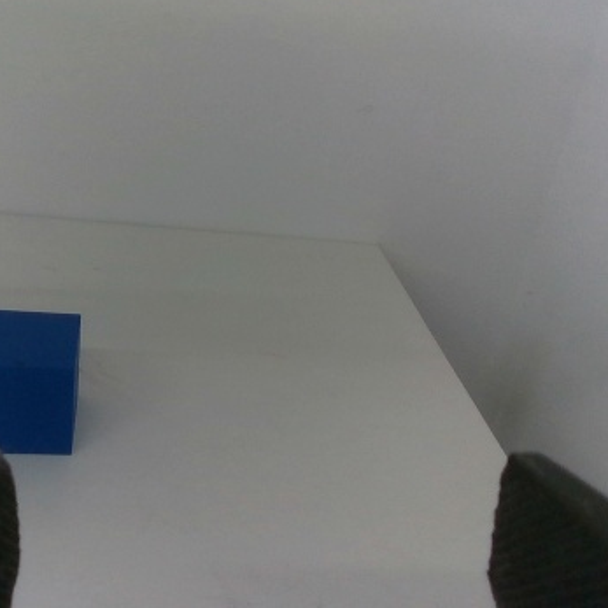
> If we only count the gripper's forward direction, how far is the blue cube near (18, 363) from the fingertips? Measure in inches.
about 9.0 inches
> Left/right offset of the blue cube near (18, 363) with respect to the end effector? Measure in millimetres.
left: 98 millimetres
